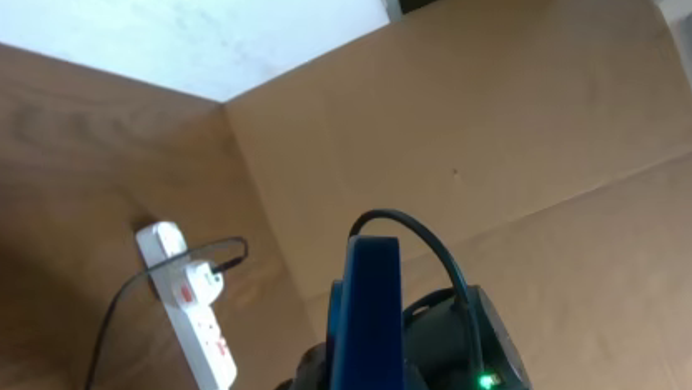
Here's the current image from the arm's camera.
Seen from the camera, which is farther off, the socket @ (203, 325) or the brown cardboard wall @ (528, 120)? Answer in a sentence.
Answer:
Depth comparison of the socket @ (203, 325) and the brown cardboard wall @ (528, 120): the farther is the brown cardboard wall.
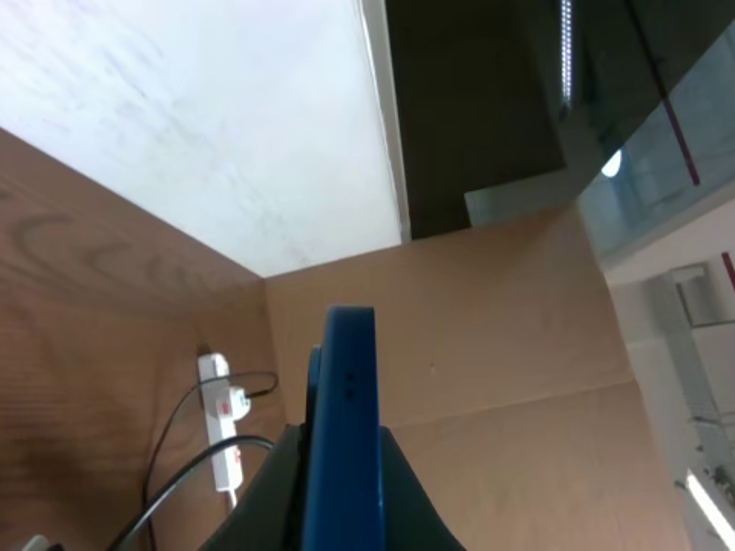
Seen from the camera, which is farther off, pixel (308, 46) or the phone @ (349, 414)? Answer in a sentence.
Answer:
Depth comparison of pixel (308, 46) and the phone @ (349, 414): the farther is pixel (308, 46).
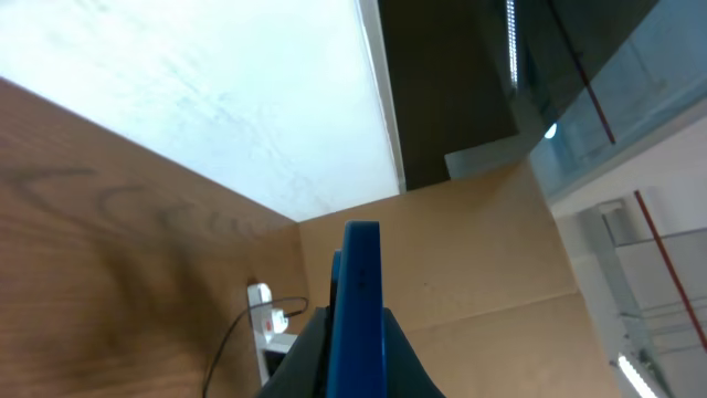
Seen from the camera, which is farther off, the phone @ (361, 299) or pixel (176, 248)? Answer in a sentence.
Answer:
Depth comparison of the phone @ (361, 299) and pixel (176, 248): the farther is pixel (176, 248).
